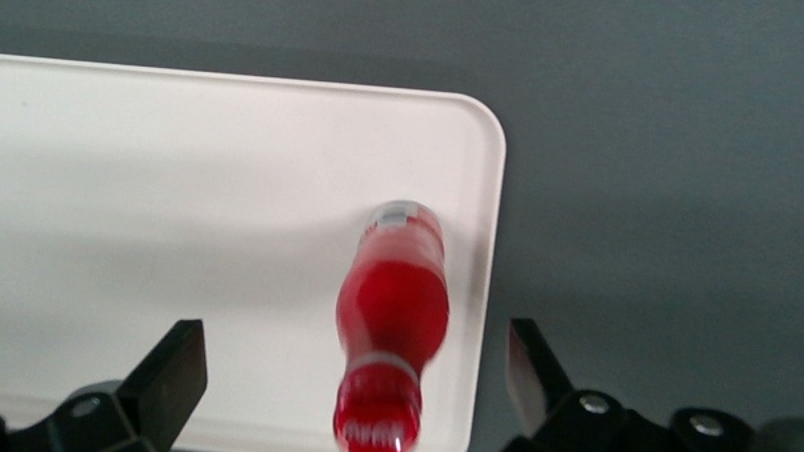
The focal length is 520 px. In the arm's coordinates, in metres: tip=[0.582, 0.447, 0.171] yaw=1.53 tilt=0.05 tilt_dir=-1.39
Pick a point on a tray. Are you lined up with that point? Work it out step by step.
Tray: at (152, 234)
Going straight down, the gripper lands at: (383, 194)
Error right in the image ≈ -0.158 m
Error up in the image ≈ -0.026 m
Image right, in the arm's axes = (cos(yaw), sin(yaw)) = (cos(1.53), sin(1.53)) = (0.041, 0.999)
Image up, in the arm's axes = (-sin(yaw), cos(yaw)) = (-0.999, 0.041)
Move = error right * image right + error up * image up = -0.158 * (0.041, 0.999) + (-0.026) * (-0.999, 0.041) = (0.019, -0.159) m
Goal = tip + move = (0.582, 0.447) + (0.019, -0.159) = (0.601, 0.288) m
Length of the move = sqrt(0.019^2 + (-0.159)^2) = 0.160 m
Lined up (within 0.02 m)? 0.160 >= 0.02, so no
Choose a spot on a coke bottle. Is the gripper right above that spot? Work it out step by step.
Coke bottle: at (391, 344)
Going straight down, the gripper lands at: (383, 194)
Error right in the image ≈ 0.010 m
Error up in the image ≈ -0.026 m
Image right, in the arm's axes = (cos(yaw), sin(yaw)) = (cos(1.53), sin(1.53)) = (0.041, 0.999)
Image up, in the arm's axes = (-sin(yaw), cos(yaw)) = (-0.999, 0.041)
Move = error right * image right + error up * image up = 0.010 * (0.041, 0.999) + (-0.026) * (-0.999, 0.041) = (0.026, 0.009) m
Goal = tip + move = (0.582, 0.447) + (0.026, 0.009) = (0.608, 0.456) m
Length of the move = sqrt(0.026^2 + 0.009^2) = 0.028 m
Lined up (within 0.02 m)? 0.028 >= 0.02, so no
